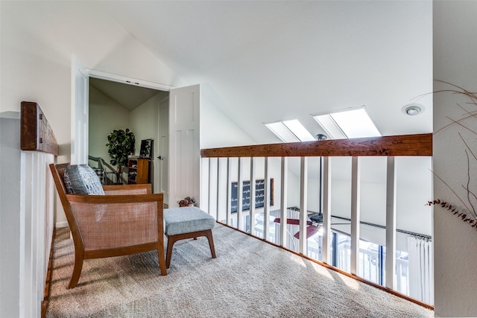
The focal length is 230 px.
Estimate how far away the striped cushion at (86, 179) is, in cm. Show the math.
Opposite edges: (64, 181), (100, 181)
Actual size ≈ 24.1 cm
Size in the image = 100 - 64 = 36 px
Depth = focal length × actual size / size in the image = 230 × 24.1 / 36 = 154.0 cm
